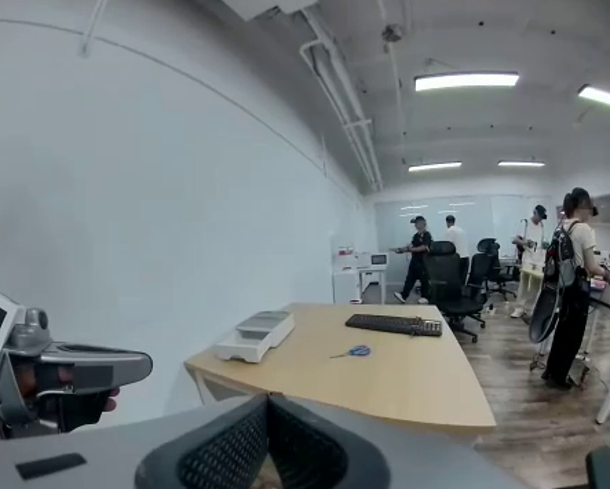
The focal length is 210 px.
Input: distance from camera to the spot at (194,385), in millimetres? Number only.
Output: 674
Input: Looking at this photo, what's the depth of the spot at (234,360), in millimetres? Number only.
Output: 658
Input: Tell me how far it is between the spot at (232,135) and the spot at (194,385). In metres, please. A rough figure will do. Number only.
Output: 1.33
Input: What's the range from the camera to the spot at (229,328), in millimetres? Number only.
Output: 932
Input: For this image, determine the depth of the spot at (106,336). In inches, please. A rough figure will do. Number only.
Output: 17
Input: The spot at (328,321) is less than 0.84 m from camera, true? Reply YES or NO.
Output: NO
